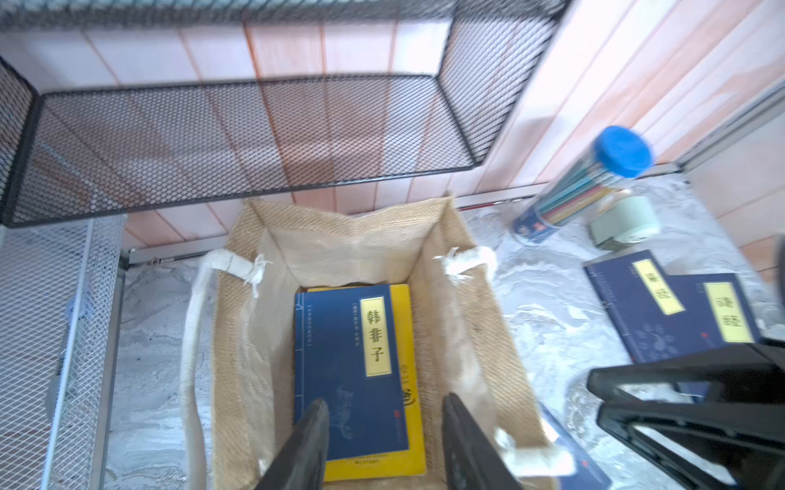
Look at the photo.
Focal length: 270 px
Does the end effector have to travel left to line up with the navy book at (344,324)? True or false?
true
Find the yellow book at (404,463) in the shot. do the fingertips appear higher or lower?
higher
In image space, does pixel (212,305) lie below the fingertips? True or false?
false
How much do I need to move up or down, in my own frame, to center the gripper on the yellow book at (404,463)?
9.9 inches down
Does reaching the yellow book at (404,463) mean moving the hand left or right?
right
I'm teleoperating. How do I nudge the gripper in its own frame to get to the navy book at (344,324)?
2.1 inches left; 6.2 inches down; 8.7 inches forward
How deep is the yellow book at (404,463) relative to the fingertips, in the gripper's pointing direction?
4.4 inches
